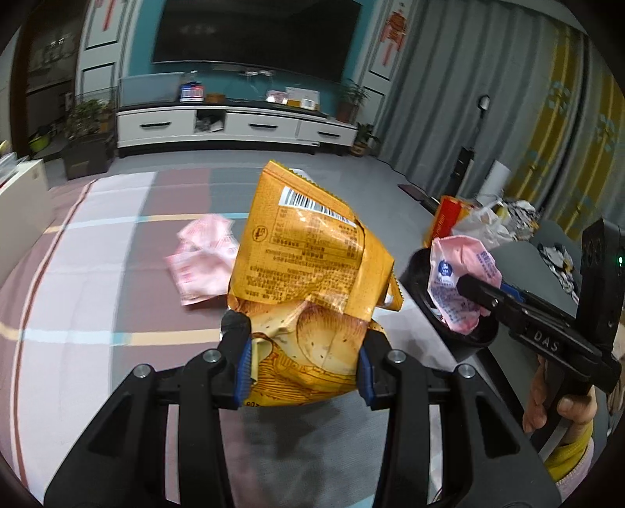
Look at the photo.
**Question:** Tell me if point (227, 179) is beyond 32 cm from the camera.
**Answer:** Yes

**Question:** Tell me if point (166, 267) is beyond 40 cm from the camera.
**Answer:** No

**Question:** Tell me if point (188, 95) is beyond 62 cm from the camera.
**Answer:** Yes

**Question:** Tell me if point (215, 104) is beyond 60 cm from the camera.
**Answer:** Yes

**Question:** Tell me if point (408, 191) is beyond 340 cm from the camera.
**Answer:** No

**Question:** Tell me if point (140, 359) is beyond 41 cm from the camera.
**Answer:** No

